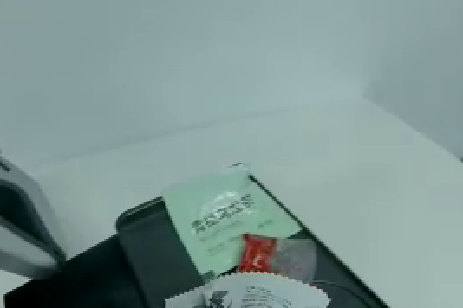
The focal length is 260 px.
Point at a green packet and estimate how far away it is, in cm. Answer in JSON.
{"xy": [214, 210], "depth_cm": 22.6}
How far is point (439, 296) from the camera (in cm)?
22.9
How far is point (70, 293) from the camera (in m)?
0.218
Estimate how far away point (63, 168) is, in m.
0.410
